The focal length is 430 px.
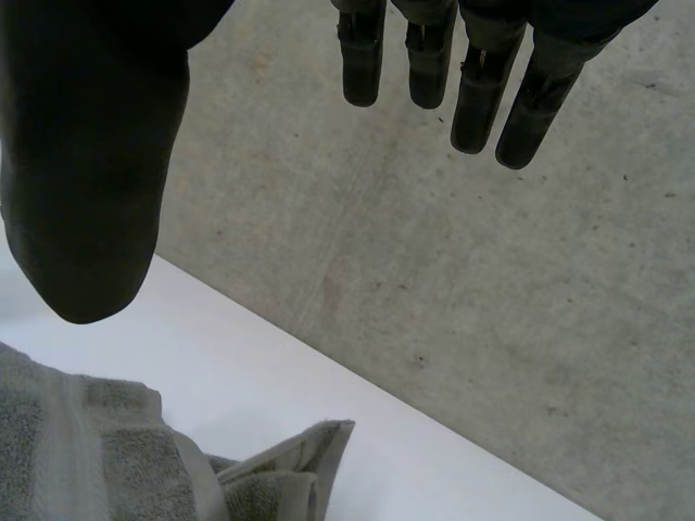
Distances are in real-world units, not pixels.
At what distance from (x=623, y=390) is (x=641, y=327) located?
0.303 feet

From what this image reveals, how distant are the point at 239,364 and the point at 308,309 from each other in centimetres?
18.0

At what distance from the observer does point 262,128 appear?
29.26 inches

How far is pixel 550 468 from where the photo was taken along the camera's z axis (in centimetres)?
63.0

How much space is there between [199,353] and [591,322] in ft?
1.787

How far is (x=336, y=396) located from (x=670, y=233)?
1.657 feet

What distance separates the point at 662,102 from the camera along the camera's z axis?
554 mm

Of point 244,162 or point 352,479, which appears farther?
point 244,162

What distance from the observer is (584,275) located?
59.8 centimetres

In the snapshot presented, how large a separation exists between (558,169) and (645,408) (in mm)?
352

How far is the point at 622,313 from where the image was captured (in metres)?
0.586

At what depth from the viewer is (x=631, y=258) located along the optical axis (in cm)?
57.8

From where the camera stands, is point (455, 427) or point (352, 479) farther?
point (455, 427)

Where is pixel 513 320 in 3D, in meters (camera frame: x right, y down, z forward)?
(0.251, 0.095, 0.633)

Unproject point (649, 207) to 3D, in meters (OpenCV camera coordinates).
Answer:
(0.410, -0.066, 0.567)

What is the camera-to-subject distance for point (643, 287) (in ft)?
1.892

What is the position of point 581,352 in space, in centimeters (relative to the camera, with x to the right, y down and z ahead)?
(33.9, 13.6, 60.6)

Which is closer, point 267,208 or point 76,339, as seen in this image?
point 76,339

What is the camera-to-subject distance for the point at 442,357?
670mm

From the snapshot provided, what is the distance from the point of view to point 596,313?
0.597 meters

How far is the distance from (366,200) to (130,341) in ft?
1.297
